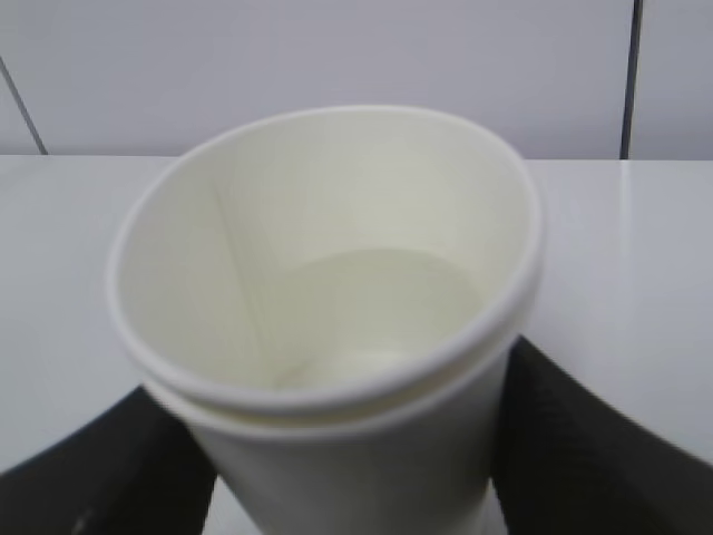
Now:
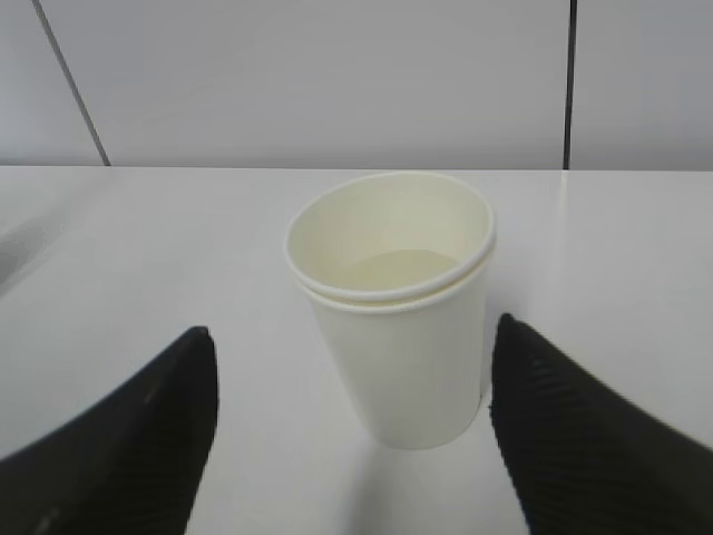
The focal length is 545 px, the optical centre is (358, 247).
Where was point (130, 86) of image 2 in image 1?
[60, 53]
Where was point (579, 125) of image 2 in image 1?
[644, 94]
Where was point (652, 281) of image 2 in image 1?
out of view
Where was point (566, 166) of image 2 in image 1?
[624, 156]
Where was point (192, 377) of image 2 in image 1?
on the gripper
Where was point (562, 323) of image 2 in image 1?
[641, 400]
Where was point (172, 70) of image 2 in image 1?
[106, 30]
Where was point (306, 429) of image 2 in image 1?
out of view
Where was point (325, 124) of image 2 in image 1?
[299, 98]
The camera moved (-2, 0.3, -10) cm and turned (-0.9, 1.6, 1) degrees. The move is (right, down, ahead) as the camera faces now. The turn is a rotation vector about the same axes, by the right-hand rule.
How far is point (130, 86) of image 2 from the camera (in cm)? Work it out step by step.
Match in image 1: (60, 53)
Lens distortion: small
Without the rotation = (60, 53) rotated by (0.9, -1.6, -1) degrees = (35, 46)
Disparity in x = 35 - 130 = -95 px
Pixels from centre = 35 - 358 = -323 px
Depth = (focal length * move right - pixels from centre * move ahead) / disparity = (545 * (-2) - (-323) * (-10)) / (-95) = (-1090 - 3230) / (-95) = -4320 / (-95) = 45.5 cm
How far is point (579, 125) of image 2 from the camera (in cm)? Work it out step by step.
Match in image 1: (644, 94)
Lens distortion: small
Without the rotation = (644, 94) rotated by (0.9, -1.6, -1) degrees = (623, 82)
Disparity in x = 623 - 579 = 44 px
Pixels from centre = 623 - 358 = 265 px
Depth = (focal length * move right - pixels from centre * move ahead) / disparity = (545 * (-2) - 265 * (-10)) / 44 = (-1090 - (-2650)) / 44 = 1560 / 44 = 35.5 cm
